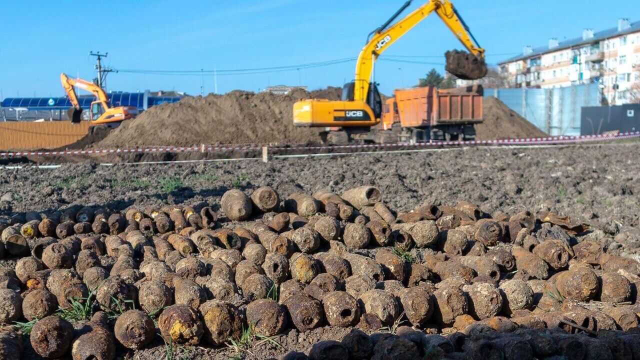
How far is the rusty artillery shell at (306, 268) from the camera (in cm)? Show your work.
Edges: (289, 269), (320, 269)
Actual span ≈ 25.3 cm
Apparent span = 320 − 289 = 31 px
Focal length ≈ 600 px
Depth = focal length × actual span ÷ apparent span = 600 × 25.3 ÷ 31 = 489.7 cm
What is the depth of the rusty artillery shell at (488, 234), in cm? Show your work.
Edges: (474, 232), (503, 232)
Actual span ≈ 29.0 cm
Apparent span = 503 − 474 = 29 px
Depth = focal length × actual span ÷ apparent span = 600 × 29.0 ÷ 29 = 600.0 cm
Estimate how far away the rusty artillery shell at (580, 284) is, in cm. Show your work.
Edges: (555, 284), (599, 284)
Actual span ≈ 33.0 cm
Apparent span = 599 − 555 = 44 px
Depth = focal length × actual span ÷ apparent span = 600 × 33.0 ÷ 44 = 450.0 cm
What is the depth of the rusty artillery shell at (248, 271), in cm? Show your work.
Edges: (235, 283), (260, 267)
Actual span ≈ 23.4 cm
Apparent span = √((260 − 235)² + (283 − 267)²) = 30 px
Depth = focal length × actual span ÷ apparent span = 600 × 23.4 ÷ 30 = 468.0 cm
